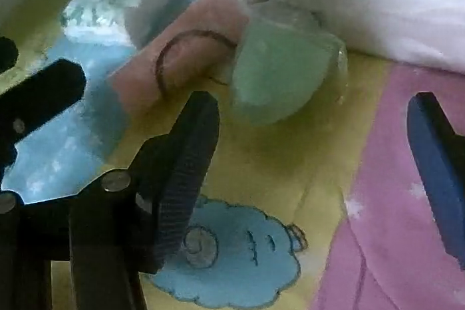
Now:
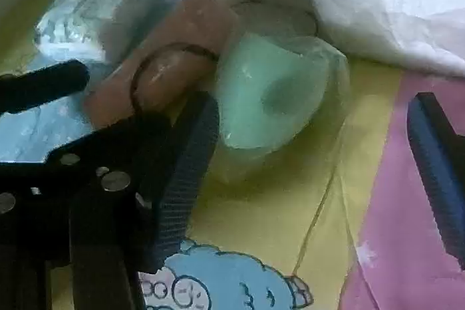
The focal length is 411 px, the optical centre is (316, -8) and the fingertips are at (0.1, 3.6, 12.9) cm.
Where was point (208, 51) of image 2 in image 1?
[226, 38]
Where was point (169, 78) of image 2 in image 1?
[190, 58]
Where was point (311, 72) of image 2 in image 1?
[315, 59]
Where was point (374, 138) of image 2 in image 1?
[365, 115]
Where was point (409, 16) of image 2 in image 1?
[397, 15]
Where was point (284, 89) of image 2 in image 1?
[290, 72]
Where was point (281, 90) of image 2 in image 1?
[287, 73]
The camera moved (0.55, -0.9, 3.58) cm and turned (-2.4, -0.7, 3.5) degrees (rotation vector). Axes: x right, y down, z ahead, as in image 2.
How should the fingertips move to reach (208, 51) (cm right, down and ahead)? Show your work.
Same point in image 1: (226, 38)
Lens distortion: small
Without the rotation = (226, 38) rotated by (2.4, 0.7, -3.5) degrees = (234, 26)
Shift in x = 234 − 208 = 26 px
Pixels from centre = 234 − 316 = -82 px
Depth = (focal length × move right − pixels from centre × move ahead) ÷ shift = (411 × 0.55 − (-82) × 3.58) ÷ 26 = (226.05 − (-293.56)) ÷ 26 = 519.61 ÷ 26 = 20.0 cm
Right of the camera ≈ -5.4 cm
Down from the camera ≈ 3.0 cm
Offset = (right, down, depth) − fingertips = (-5.4, 3.0, 20.0) − (0.1, 3.6, 12.9) = (-5.5, -0.6, 7.1) cm
Between the fingers? no
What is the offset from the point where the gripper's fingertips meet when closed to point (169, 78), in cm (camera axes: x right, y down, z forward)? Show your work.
Same point in image 1: (190, 58)
Lens distortion: too large to triangulate
Depth ≈ 18.4 cm
Right of the camera ≈ -7.0 cm
Down from the camera ≈ 4.1 cm
Offset = (right, down, depth) − fingertips = (-7.0, 4.1, 18.4) − (0.1, 3.6, 12.9) = (-7.1, 0.5, 5.5) cm
Between the fingers? no
